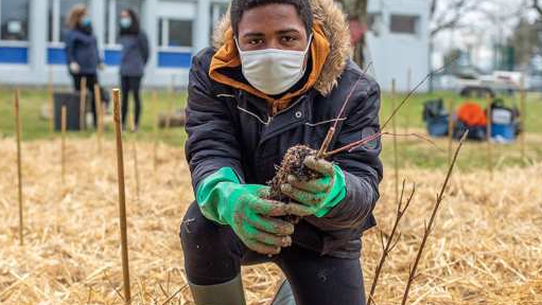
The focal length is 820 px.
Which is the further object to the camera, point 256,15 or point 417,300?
point 417,300

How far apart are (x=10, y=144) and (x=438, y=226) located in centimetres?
405

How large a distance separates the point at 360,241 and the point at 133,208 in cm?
212

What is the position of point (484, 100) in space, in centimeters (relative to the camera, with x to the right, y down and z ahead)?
(459, -113, 1786)

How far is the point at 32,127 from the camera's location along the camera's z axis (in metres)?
8.79

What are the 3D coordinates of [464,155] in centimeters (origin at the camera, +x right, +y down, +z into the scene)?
(155, 2, 663)

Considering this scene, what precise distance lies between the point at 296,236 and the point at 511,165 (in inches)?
171

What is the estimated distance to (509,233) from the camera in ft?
11.1

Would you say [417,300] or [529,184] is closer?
[417,300]

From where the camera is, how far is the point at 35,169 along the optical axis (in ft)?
17.1

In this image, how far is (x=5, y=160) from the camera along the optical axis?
5.58 m

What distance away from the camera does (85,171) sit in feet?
17.0

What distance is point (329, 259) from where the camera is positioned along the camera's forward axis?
6.44 ft

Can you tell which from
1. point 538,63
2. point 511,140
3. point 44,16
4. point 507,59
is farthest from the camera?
point 538,63

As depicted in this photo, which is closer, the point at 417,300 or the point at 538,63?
the point at 417,300

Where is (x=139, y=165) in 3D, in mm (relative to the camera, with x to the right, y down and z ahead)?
(-864, 87, 5382)

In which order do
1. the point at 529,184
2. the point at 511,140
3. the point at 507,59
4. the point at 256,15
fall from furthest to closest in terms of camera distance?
the point at 507,59
the point at 511,140
the point at 529,184
the point at 256,15

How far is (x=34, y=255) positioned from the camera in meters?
3.12

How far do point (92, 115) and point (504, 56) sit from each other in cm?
2226

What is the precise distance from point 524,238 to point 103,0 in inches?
738

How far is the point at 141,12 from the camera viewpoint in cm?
2160

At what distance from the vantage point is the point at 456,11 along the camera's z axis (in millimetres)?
32277

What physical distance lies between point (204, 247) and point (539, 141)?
711cm
